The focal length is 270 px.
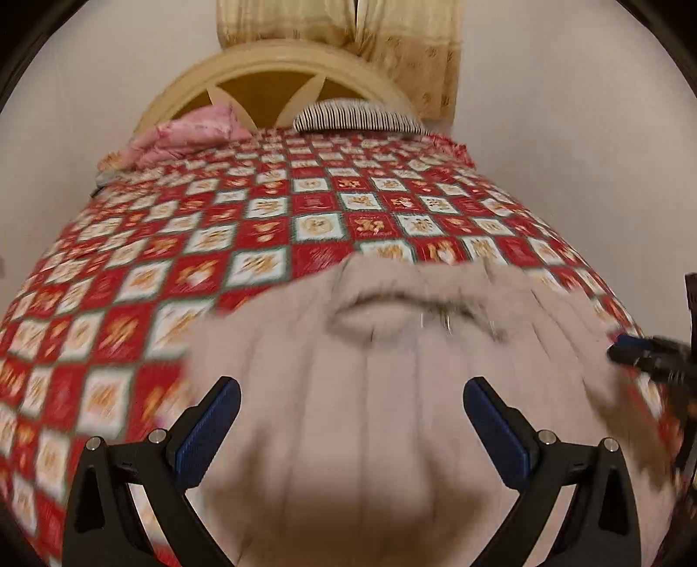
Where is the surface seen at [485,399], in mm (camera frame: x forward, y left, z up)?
(85, -49, -36)

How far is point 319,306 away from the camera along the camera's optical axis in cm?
27.3

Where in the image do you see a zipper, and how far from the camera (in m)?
[448,321], 0.280 m

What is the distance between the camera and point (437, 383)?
21.3cm

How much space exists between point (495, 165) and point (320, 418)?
201.5cm

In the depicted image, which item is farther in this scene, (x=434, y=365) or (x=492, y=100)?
(x=492, y=100)

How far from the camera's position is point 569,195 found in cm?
104.5

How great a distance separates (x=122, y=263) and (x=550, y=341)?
64.5cm

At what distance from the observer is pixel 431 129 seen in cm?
142.1

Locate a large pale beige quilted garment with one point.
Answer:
(370, 371)

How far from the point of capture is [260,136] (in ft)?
3.34

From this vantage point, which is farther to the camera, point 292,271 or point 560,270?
point 560,270

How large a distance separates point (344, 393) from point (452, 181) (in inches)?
27.67

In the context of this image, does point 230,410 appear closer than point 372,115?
Yes

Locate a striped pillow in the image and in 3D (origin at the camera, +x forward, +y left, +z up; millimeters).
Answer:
[357, 116], at (1009, -29, 836)

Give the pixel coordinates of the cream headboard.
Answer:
[270, 65]

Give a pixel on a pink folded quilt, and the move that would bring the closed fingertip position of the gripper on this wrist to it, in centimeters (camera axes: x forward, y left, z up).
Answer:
[183, 135], offset (66.3, 69.9, 72.2)

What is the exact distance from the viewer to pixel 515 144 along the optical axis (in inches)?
51.33

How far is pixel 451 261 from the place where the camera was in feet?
1.32

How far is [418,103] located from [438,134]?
0.762 feet

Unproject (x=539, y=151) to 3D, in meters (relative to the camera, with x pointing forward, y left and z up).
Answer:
(1.149, -1.153, 0.910)

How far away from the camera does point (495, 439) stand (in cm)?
7.3
